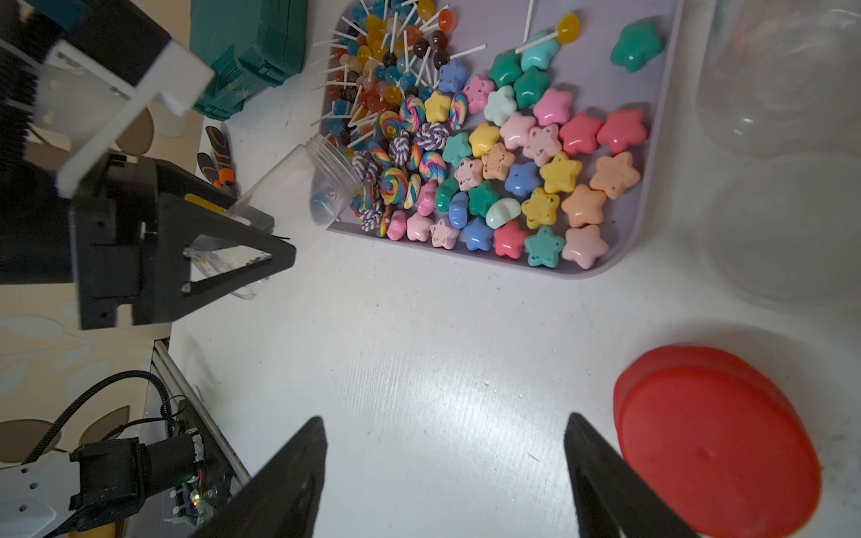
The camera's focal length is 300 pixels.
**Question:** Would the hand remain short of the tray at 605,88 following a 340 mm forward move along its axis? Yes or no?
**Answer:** No.

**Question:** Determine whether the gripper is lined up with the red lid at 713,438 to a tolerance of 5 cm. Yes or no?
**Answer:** No.

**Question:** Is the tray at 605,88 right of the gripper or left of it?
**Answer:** From what I can see, right.

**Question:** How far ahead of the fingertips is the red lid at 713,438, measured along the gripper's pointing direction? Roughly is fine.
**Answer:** 2 cm ahead.

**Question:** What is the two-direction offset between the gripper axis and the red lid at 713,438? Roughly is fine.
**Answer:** Move 11 cm to the right and 3 cm down.

